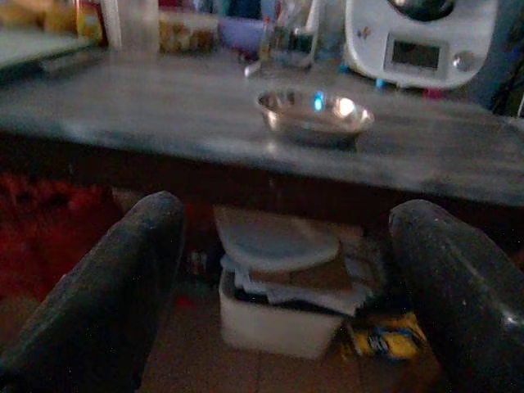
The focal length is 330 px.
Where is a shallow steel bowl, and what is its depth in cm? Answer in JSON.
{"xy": [317, 118], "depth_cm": 41.8}
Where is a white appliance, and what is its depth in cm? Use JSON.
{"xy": [399, 49], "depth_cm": 64.7}
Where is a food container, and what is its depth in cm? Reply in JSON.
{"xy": [186, 32], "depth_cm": 66.5}
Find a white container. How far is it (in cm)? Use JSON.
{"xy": [268, 336], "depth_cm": 87.5}
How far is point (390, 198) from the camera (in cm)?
34.3
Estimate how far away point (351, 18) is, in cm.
66.4
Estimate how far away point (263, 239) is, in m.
0.820
